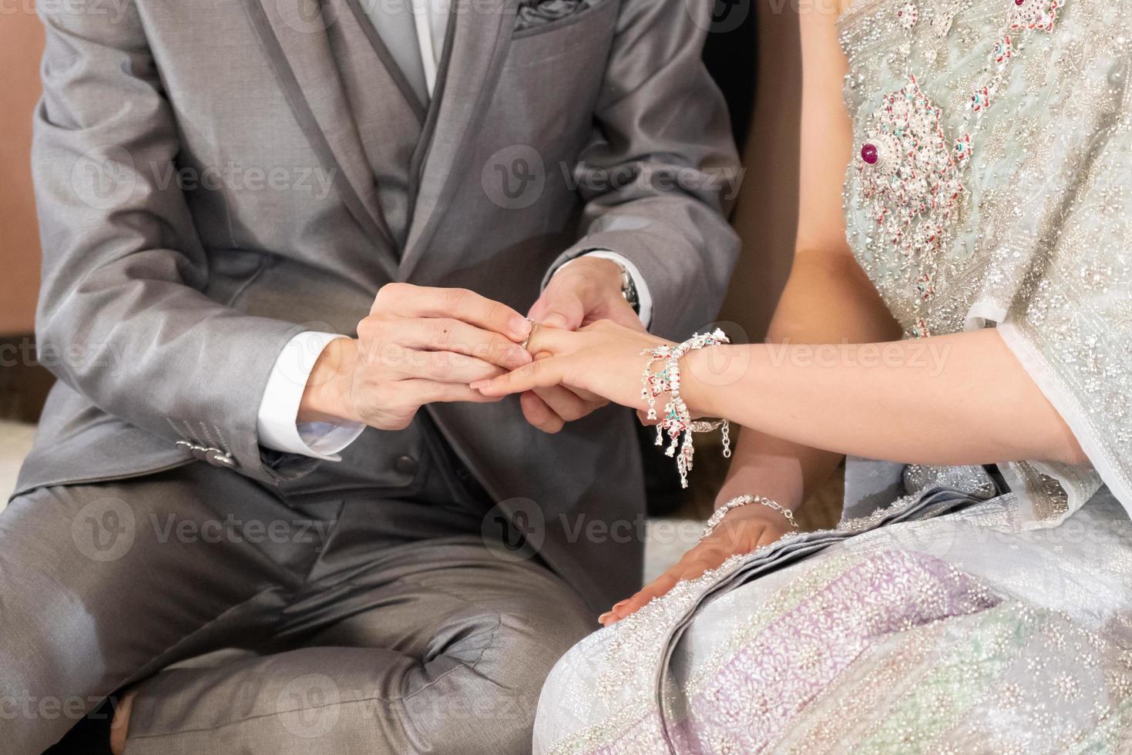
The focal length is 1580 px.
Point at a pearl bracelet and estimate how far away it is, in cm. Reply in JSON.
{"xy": [676, 403], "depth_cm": 90.6}
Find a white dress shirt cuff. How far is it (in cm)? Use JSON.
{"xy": [290, 398], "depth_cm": 99.2}
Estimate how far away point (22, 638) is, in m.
0.955
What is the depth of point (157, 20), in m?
1.036
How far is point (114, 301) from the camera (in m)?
1.032
